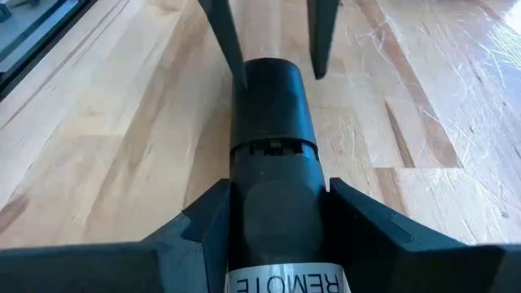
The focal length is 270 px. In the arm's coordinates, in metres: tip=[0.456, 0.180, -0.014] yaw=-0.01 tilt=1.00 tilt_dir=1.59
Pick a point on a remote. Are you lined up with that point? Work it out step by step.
Remote: at (273, 122)
Spot straight below the gripper: (285, 191)
Error right in the picture ~ -0.004 m
Error up in the picture ~ 0.028 m
Picture right, in the arm's axes = (cos(yaw), sin(yaw)) = (cos(-0.01), sin(-0.01)) = (1.000, -0.010)
Picture up, in the arm's axes = (-sin(yaw), cos(yaw)) = (0.010, 1.000)
Move = error right * picture right + error up * picture up = -0.004 * (1.000, -0.010) + 0.028 * (0.010, 1.000) = (-0.004, 0.028) m
Goal = tip + move = (0.456, 0.180) + (-0.004, 0.028) = (0.452, 0.208) m
Distance to move = sqrt((-0.004)**2 + 0.028**2) = 0.028 m
Lined up (within 0.02 m)? 0.028 >= 0.02, so no
